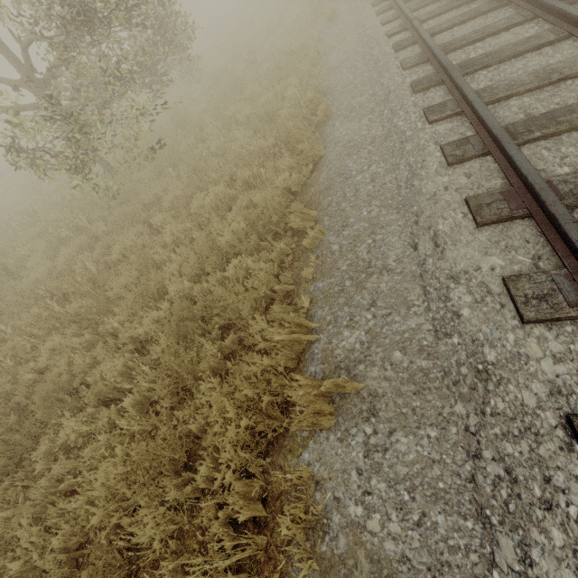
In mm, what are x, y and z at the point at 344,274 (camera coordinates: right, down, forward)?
(617, -165, 3209)

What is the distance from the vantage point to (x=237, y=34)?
15984mm

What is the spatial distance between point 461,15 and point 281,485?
8.27 meters

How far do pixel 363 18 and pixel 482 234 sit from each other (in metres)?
9.03

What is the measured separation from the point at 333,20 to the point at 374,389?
1251cm

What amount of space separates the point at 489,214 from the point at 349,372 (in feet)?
6.42

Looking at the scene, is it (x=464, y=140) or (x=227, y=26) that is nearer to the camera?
(x=464, y=140)

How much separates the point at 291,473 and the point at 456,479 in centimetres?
132

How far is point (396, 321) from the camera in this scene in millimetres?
2633

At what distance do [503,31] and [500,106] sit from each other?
7.53ft

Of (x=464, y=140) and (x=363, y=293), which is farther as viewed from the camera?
(x=464, y=140)

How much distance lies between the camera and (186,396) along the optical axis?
3529mm

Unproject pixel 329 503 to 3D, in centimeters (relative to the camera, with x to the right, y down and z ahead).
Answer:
(29, 155, 209)

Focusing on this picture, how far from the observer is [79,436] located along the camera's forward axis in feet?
12.2

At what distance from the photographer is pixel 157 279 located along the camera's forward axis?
4.93 m

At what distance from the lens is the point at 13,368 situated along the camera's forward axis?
4.82 metres

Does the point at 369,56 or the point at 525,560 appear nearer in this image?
the point at 525,560

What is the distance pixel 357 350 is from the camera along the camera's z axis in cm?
261

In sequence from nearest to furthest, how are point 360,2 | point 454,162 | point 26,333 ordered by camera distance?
point 454,162 → point 26,333 → point 360,2

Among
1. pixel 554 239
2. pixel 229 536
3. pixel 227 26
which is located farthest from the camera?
pixel 227 26

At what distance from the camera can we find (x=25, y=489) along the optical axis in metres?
3.54

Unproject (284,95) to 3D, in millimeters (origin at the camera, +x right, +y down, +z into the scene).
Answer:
(-141, -5509, 8219)

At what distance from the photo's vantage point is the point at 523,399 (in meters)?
1.85
